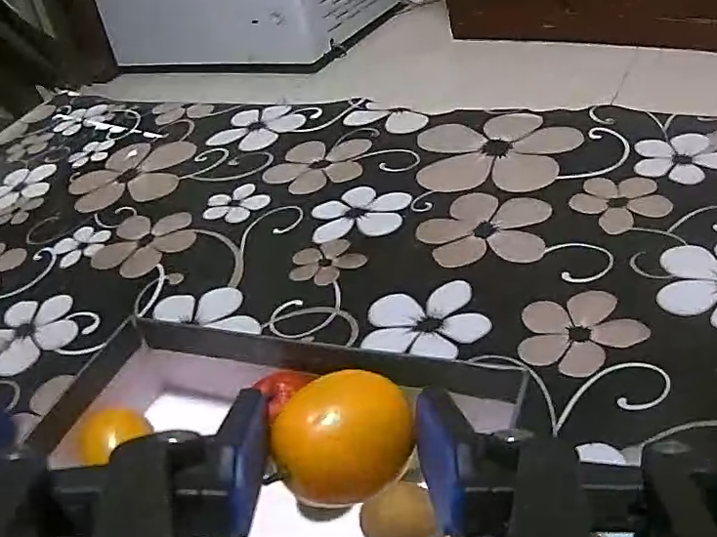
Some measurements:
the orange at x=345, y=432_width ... 27 millimetres
